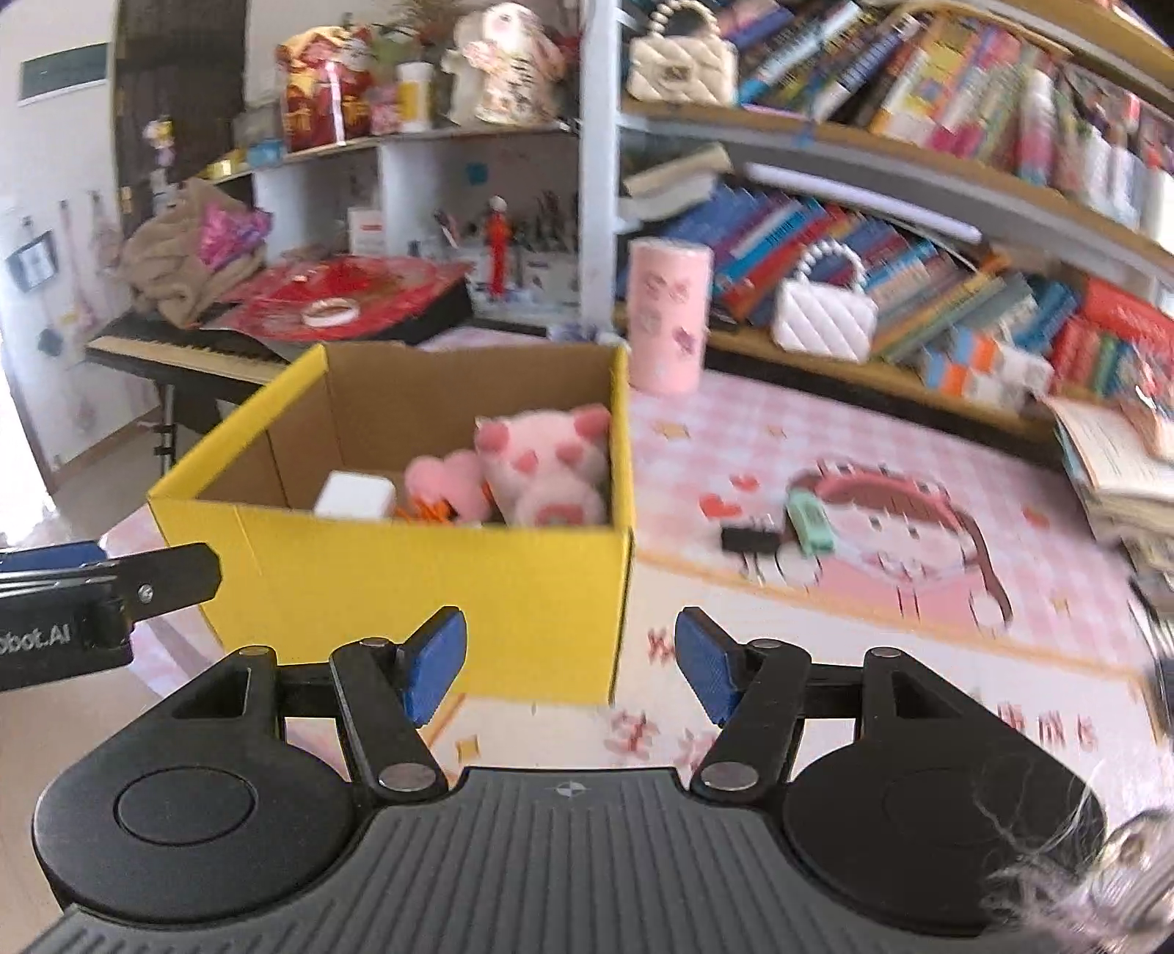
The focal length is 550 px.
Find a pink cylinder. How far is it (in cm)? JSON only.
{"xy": [670, 276], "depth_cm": 53.0}
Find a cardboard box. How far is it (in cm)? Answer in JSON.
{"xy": [307, 584], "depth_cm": 24.0}
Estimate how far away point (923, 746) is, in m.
0.055
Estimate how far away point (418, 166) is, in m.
0.858
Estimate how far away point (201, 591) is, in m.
0.139
